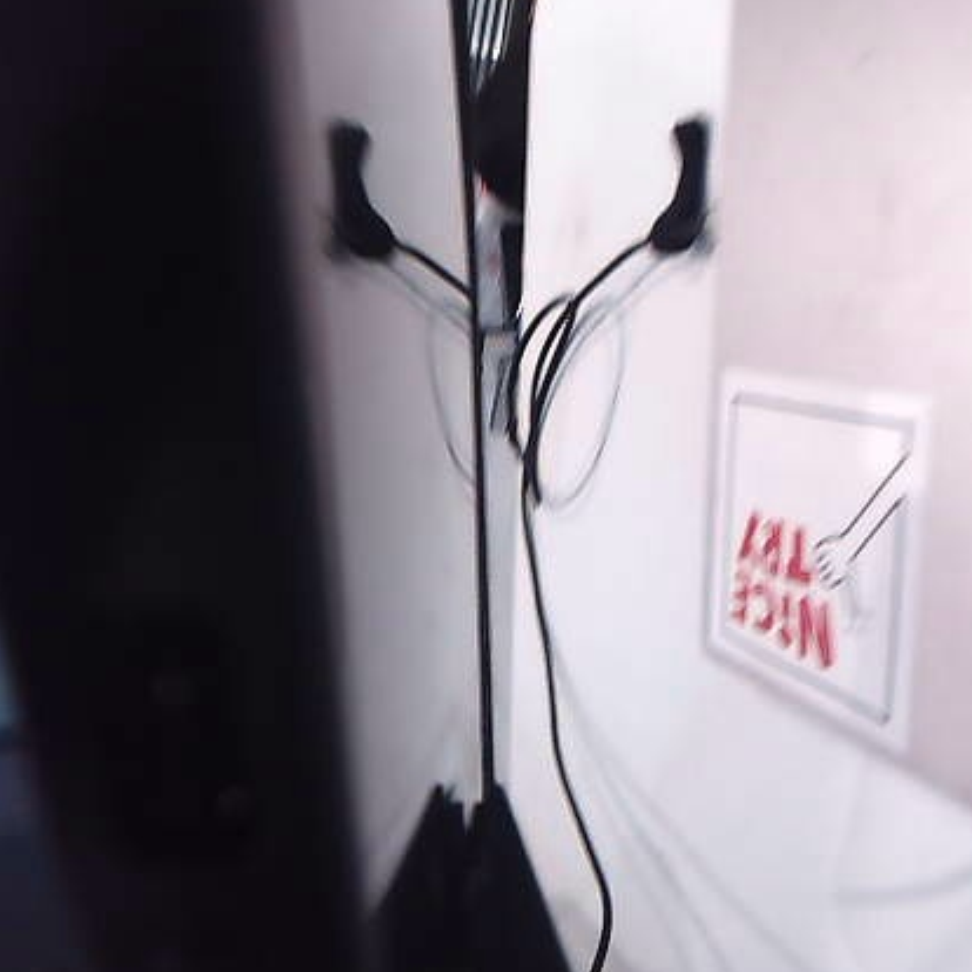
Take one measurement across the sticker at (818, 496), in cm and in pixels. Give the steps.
True size ≈ 9.1 cm
Edges: (804, 701), (826, 385)
Apparent size = sqrt((826 - 804)^2 + (701 - 385)^2) = 317 px
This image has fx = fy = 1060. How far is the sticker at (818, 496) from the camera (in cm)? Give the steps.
Depth = focal length * true size / apparent size = 1060 * 9.1 / 317 = 30.4 cm
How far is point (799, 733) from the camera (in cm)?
34.0
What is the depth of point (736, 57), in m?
0.33
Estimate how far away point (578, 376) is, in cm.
48.4
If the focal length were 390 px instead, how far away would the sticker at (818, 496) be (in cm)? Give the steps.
Depth = focal length * true size / apparent size = 390 * 9.1 / 317 = 11.2 cm
